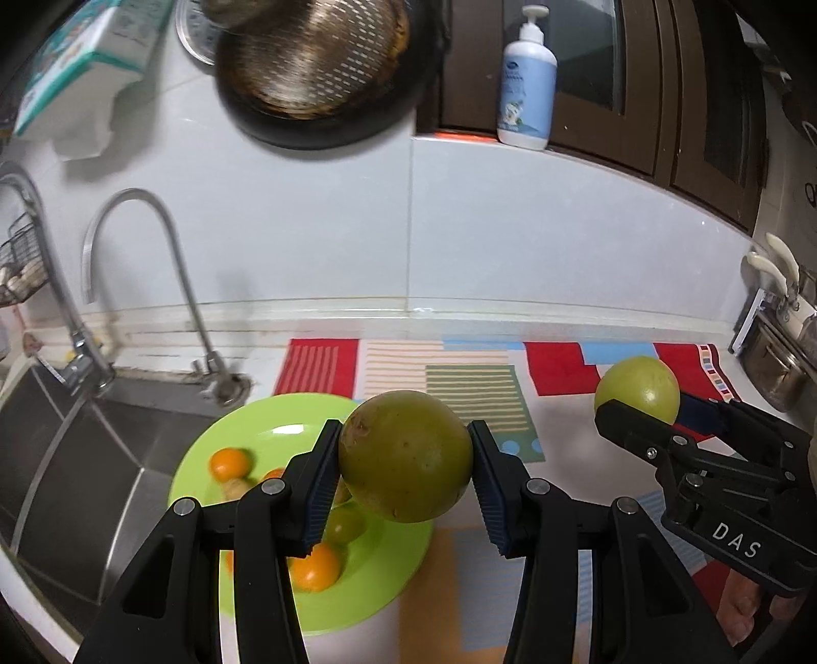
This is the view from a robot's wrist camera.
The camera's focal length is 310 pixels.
To pick up the big yellow-green fruit, how wide is it across?

0.042 m

Which one is more in the foreground, the green plate or the big yellow-green fruit?

The big yellow-green fruit

How distant is the green plate at x=381, y=572 from the big yellow-green fruit at x=406, y=455?

0.148 m

